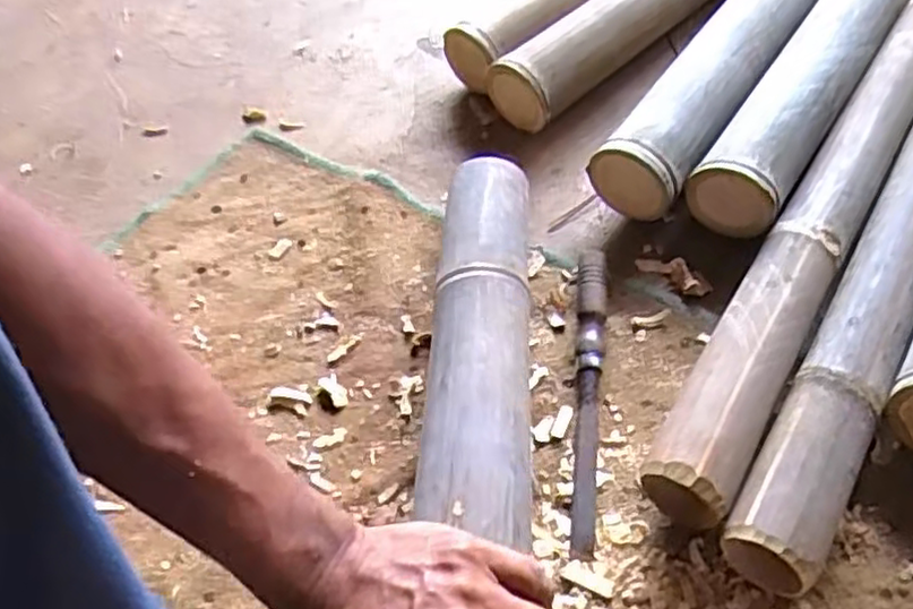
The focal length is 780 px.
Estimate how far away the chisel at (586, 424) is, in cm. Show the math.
Endpoints: (592, 251), (584, 561)
Real span ~ 23.0 cm
Apparent span = sqrt((592 - 584)**2 + (561 - 251)**2) = 310 px
Depth = focal length * real span / apparent span = 780 * 23.0 / 310 = 57.9 cm
